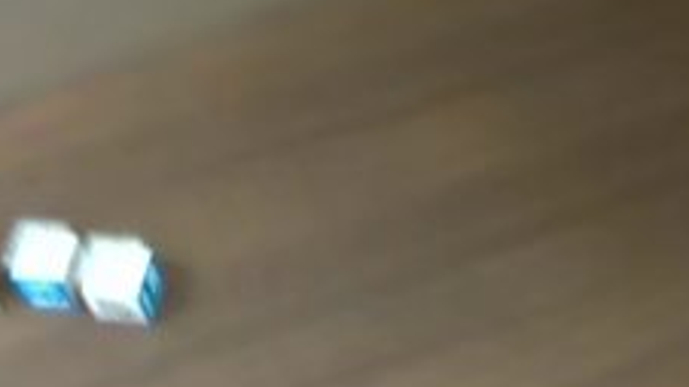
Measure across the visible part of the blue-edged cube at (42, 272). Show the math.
True size ≈ 4.8 cm
Opposite edges: (42, 220), (42, 309)
Apparent size = 309 - 220 = 89 px
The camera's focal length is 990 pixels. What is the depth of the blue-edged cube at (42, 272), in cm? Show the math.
Depth = focal length · true size / apparent size = 990 · 4.8 / 89 = 53.4 cm
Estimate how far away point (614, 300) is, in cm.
52.5
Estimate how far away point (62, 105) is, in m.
0.640
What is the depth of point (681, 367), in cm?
49.8
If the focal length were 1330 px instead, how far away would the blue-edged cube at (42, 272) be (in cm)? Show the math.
Depth = focal length · true size / apparent size = 1330 · 4.8 / 89 = 71.7 cm
